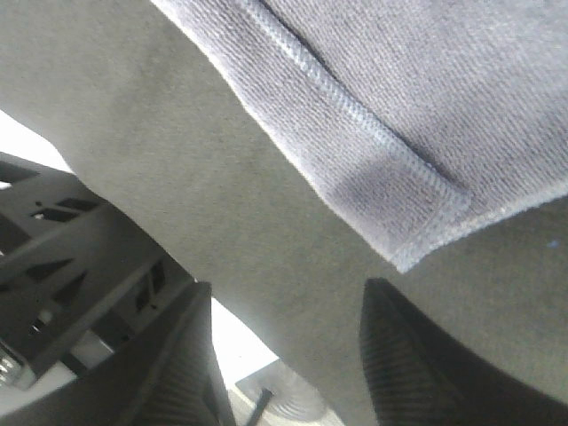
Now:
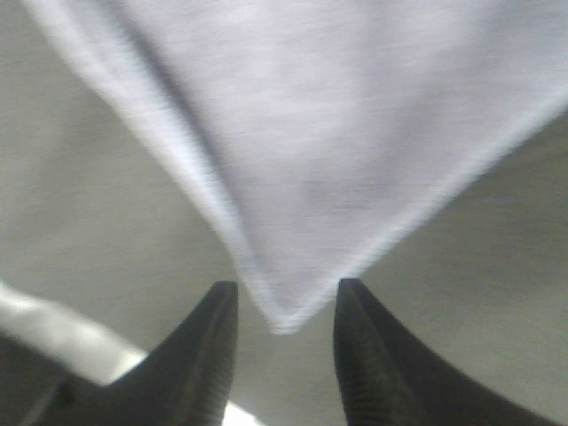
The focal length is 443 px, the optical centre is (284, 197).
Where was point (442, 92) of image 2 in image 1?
[502, 118]
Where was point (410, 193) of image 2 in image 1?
[445, 212]
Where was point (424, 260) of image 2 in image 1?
[449, 280]
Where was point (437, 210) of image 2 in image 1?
[472, 237]
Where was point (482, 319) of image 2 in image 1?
[499, 353]
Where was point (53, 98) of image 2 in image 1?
[131, 46]
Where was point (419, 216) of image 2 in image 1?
[451, 237]
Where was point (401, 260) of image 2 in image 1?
[424, 273]
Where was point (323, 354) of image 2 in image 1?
[335, 329]
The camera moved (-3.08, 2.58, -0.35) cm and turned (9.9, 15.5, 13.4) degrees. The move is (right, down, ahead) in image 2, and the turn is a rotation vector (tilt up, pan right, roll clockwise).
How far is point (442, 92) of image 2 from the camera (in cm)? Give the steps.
Same point in image 1: (502, 118)
Lens distortion: small
Without the rotation = (502, 118) rotated by (-9.9, -15.5, -13.4) degrees = (353, 168)
Shift in x = 353 - 442 = -89 px
Pixels from centre = 353 - 284 = 69 px
Depth = (focal length * move right - pixels from centre * move ahead) / shift = (443 * (-3.08) - 69 * (-0.35)) / (-89) = (-1364.44 - (-24.15)) / (-89) = -1340.29 / (-89) = 15.1 cm
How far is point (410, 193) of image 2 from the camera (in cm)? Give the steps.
Same point in image 1: (445, 212)
Lens distortion: small
Without the rotation = (445, 212) rotated by (-9.9, -15.5, -13.4) degrees = (329, 264)
Shift in x = 329 - 410 = -81 px
Pixels from centre = 329 - 284 = 45 px
Depth = (focal length * move right - pixels from centre * move ahead) / shift = (443 * (-3.08) - 45 * (-0.35)) / (-81) = (-1364.44 - (-15.75)) / (-81) = -1348.69 / (-81) = 16.7 cm
